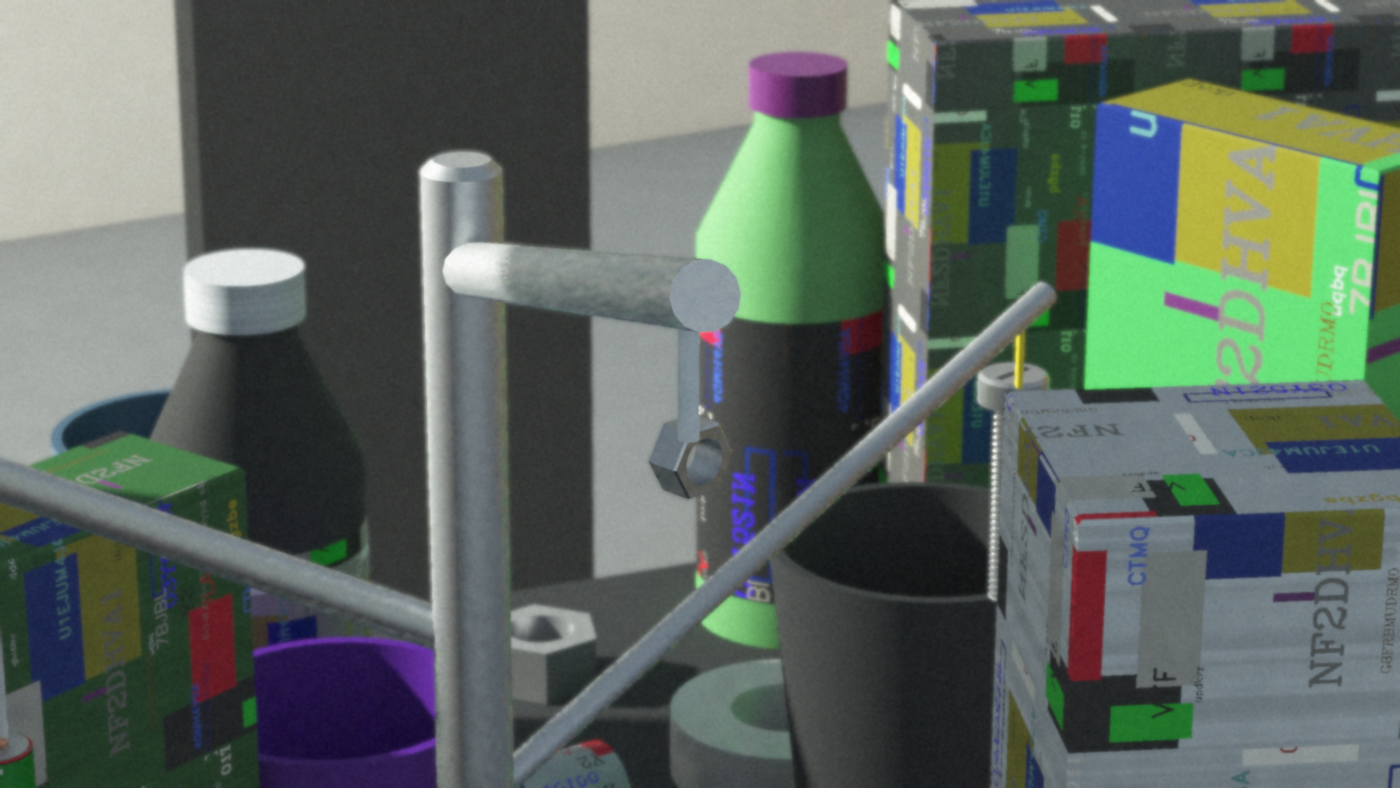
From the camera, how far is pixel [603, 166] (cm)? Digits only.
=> 450.6
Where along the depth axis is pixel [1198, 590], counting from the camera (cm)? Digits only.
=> 59.1
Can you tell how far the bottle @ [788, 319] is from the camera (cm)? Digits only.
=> 100.9
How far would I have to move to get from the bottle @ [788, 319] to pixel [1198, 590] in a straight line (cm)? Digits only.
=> 42.7
